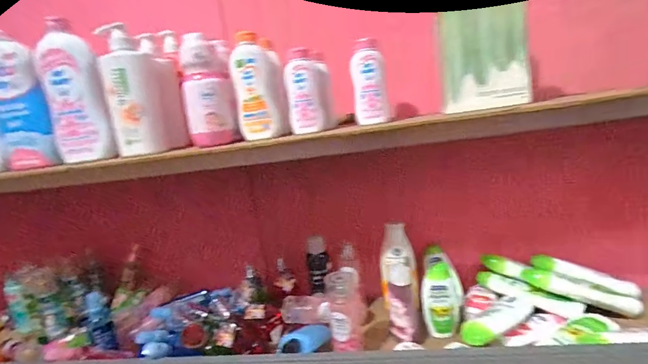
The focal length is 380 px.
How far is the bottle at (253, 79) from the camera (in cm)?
57.7
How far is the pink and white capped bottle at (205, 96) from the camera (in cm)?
57.6
